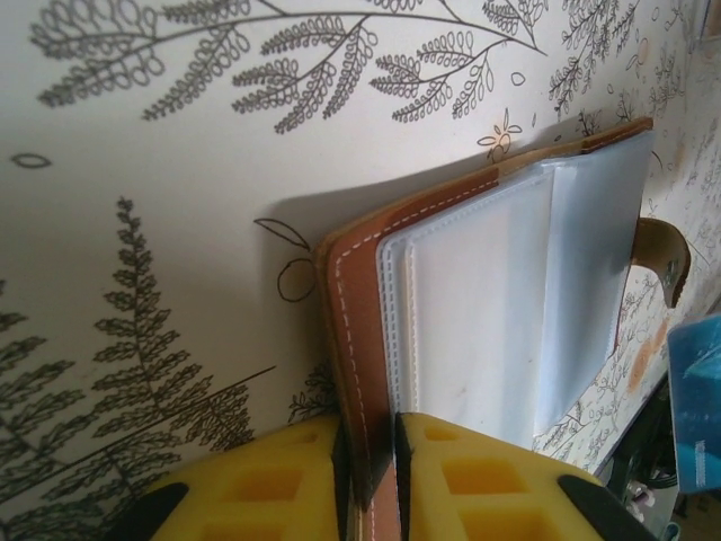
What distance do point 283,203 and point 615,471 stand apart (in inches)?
13.87

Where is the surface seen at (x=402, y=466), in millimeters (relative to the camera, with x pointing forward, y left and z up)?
(82, -7, -36)

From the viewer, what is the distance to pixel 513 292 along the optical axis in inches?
4.53

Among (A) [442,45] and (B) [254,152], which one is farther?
(A) [442,45]

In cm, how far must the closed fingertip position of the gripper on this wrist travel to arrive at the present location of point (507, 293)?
4.9

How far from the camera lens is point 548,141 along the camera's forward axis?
0.126 m

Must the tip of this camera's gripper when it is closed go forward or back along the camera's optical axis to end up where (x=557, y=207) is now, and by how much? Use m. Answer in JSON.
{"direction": "forward", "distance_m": 0.029}

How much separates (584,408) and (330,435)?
191 mm

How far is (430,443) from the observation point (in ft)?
0.242

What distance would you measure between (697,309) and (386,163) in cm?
44.0

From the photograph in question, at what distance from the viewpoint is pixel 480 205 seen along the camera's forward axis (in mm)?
94

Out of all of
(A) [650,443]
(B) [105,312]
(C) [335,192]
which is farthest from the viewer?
(A) [650,443]

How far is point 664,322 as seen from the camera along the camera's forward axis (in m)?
0.307

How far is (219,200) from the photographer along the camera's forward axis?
63mm

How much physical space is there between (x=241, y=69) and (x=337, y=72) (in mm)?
17

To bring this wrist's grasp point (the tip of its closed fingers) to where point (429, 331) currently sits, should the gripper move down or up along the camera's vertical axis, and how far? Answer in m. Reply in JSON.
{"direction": "up", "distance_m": 0.022}

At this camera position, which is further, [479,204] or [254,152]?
[479,204]

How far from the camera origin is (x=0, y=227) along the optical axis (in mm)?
47

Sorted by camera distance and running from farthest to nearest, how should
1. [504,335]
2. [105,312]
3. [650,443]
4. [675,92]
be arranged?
[650,443]
[675,92]
[504,335]
[105,312]

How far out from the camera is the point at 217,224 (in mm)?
64

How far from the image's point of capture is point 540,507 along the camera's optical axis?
0.056 m

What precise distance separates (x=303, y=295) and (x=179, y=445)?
0.031m

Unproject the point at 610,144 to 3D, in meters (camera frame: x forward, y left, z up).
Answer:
(0.141, -0.080, 0.041)

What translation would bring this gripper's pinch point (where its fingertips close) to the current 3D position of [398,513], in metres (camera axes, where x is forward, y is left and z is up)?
(0.004, -0.006, -0.020)

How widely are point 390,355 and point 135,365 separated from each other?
0.045 metres

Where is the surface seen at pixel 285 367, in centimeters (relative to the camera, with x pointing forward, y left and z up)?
(8.0, 1.4, -1.8)
